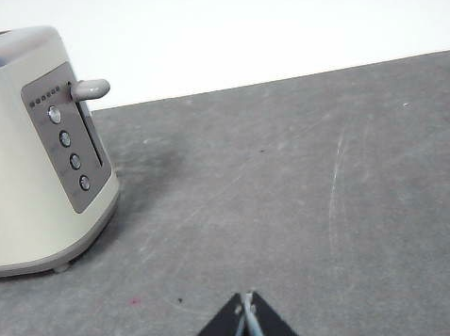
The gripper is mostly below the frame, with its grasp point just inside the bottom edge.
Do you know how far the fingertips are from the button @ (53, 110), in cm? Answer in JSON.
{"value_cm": 28.9}
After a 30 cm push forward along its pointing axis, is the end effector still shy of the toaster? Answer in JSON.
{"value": false}
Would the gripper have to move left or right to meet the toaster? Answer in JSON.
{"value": "left"}
